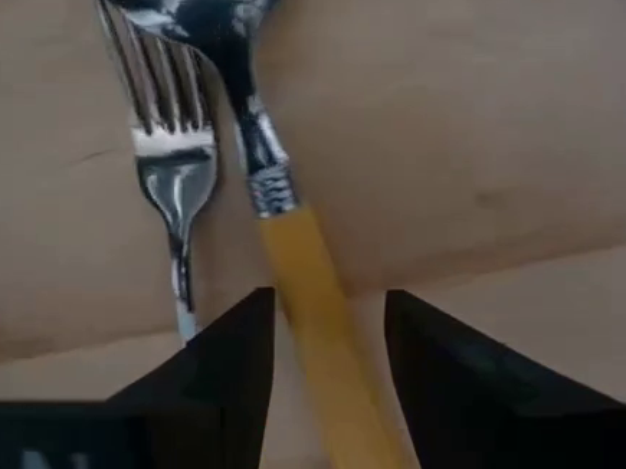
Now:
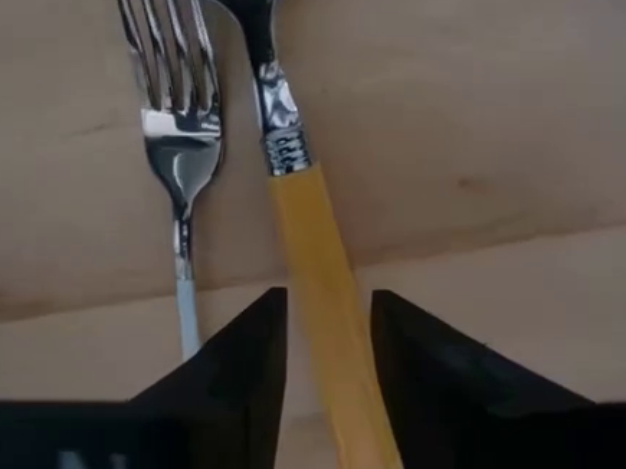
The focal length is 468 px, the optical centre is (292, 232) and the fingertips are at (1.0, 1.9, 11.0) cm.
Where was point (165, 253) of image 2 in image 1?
[165, 285]
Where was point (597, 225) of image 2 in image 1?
out of view
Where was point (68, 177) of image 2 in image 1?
[63, 208]
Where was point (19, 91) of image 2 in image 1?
[13, 122]
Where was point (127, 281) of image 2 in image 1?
[126, 316]
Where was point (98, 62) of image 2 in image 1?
[92, 89]
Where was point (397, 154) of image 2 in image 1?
[402, 168]
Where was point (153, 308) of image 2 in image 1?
[154, 345]
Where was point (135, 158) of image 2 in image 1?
[130, 185]
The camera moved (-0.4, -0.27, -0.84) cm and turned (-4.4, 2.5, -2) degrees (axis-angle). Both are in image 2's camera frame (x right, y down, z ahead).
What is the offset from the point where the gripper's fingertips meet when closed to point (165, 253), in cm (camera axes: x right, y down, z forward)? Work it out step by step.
Match in image 1: (165, 285)
Lens distortion: small
Without the rotation = (165, 285) rotated by (4.4, -2.5, 2) degrees = (142, 244)
Shift in x = 142 - 165 = -23 px
Pixels from centre = 142 - 292 = -150 px
Depth = (focal length · move right - pixels from centre · move ahead) / shift = (468 · (-0.4) - (-150) · (-0.84)) / (-23) = (-187.2 - 126) / (-23) = -313.2 / (-23) = 13.6 cm
Right of the camera = (x - centre x) · depth / focal length = (165 - 292) · 13.6 / 468 = -3.7 cm
Down from the camera = (y - centre y) · depth / focal length = (253 - 232) · 13.6 / 468 = 0.6 cm
Offset = (right, down, depth) - fingertips = (-3.7, 0.6, 13.6) - (1.0, 1.9, 11.0) = (-4.7, -1.3, 2.6) cm
Between the fingers? no
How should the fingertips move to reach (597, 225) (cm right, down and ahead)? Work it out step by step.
Match in image 1: out of view, so can't triangulate
Depth by eye ≈ 12.3 cm
Right of the camera = (x - centre x) · depth / focal length = (597 - 292) · 12.3 / 468 = 8.0 cm
Down from the camera = (y - centre y) · depth / focal length = (225 - 232) · 12.3 / 468 = -0.2 cm
Offset = (right, down, depth) - fingertips = (8.0, -0.2, 12.3) - (1.0, 1.9, 11.0) = (7.0, -2.1, 1.3) cm
Between the fingers? no
